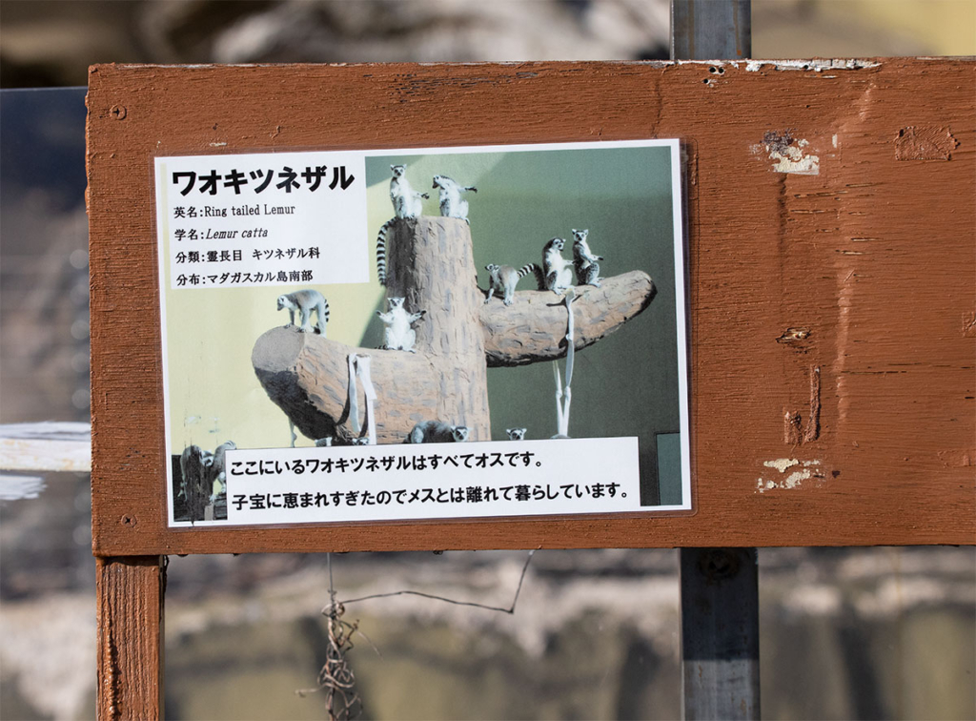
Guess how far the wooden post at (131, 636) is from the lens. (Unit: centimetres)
Approximately 52.3 centimetres.
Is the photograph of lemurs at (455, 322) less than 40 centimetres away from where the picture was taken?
No.
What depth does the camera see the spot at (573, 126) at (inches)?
Approximately 20.3 inches.
